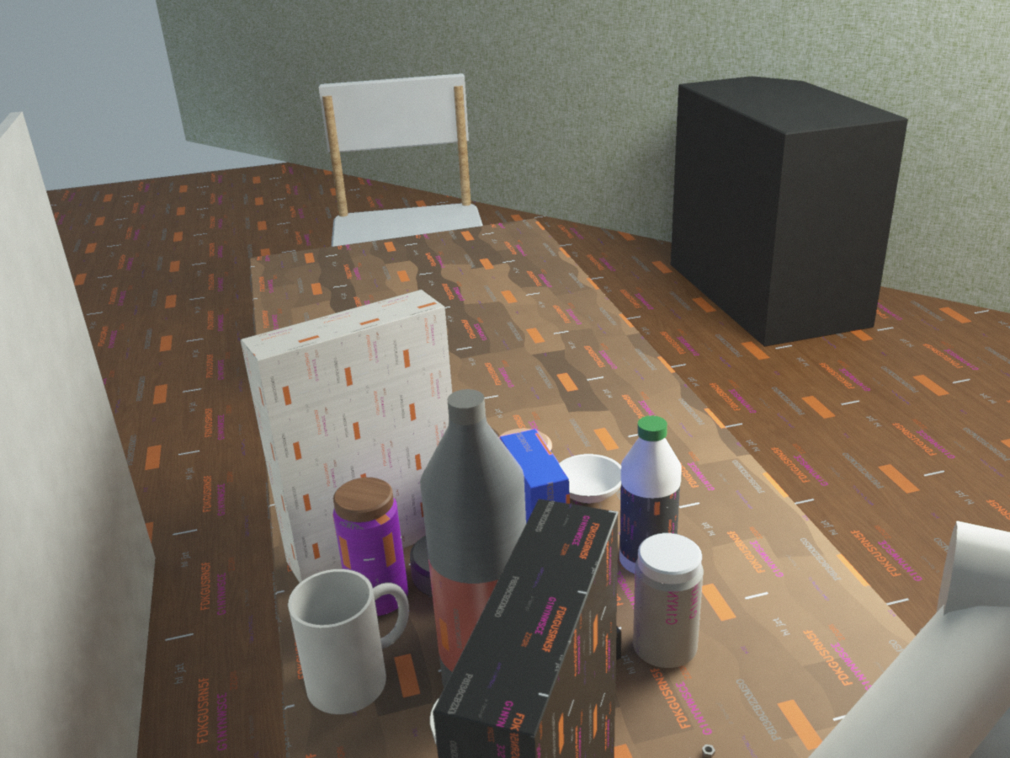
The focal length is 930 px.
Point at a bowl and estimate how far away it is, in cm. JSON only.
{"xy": [592, 477], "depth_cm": 116.6}
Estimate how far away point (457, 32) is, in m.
3.994
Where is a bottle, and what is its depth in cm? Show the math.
Location: (648, 489)
Edges: (620, 493), (679, 495)
Size in pixels = sqrt((679 - 620)^2 + (495 - 493)^2) = 59 px
Physical size: about 6.1 cm
Distance = focal length * physical size / size in pixels = 930 * 6.1 / 59 = 96.2 cm
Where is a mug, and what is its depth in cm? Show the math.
Location: (347, 645)
Edges: (340, 569), (369, 703)
Size in pixels = sqrt((369 - 340)^2 + (703 - 569)^2) = 137 px
Physical size: about 12.7 cm
Distance = focal length * physical size / size in pixels = 930 * 12.7 / 137 = 86.2 cm
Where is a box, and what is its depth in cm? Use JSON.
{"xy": [349, 415], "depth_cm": 95.8}
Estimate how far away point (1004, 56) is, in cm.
278.2
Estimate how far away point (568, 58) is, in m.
3.710
